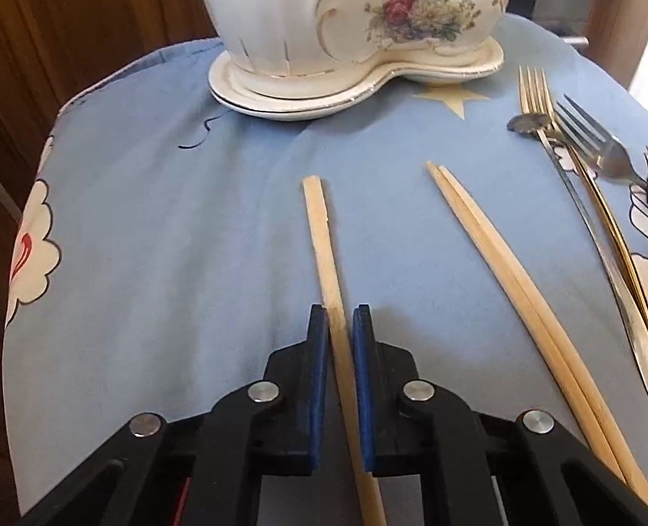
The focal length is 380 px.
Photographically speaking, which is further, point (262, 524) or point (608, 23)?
point (608, 23)

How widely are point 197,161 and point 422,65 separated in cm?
13.1

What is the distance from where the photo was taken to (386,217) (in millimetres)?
154

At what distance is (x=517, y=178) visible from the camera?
0.545 feet

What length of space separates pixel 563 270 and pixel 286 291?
11.3 cm

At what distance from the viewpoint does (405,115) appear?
19.1 centimetres

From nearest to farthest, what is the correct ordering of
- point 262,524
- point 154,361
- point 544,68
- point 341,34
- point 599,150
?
1. point 262,524
2. point 154,361
3. point 341,34
4. point 599,150
5. point 544,68

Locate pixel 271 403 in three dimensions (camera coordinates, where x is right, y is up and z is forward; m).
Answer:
(-0.011, -0.031, 0.078)

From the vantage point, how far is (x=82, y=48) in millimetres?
292

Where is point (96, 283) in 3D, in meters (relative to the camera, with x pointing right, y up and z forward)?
(-0.092, -0.010, 0.135)

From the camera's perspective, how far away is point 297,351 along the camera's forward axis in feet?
0.331

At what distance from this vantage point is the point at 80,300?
0.431ft

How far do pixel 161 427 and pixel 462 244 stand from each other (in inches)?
4.92

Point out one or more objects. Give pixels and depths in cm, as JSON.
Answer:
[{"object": "blue cloth", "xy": [193, 217], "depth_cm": 15.1}, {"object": "gold fork", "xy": [608, 224], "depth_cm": 14.7}, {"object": "silver spoon", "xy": [570, 187], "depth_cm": 16.3}, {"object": "single wooden chopstick", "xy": [326, 247], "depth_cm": 14.4}]

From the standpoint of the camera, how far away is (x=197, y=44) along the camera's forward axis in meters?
0.230

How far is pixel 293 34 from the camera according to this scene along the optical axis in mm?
137

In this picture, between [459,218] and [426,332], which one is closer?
[426,332]

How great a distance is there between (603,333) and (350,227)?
114 millimetres
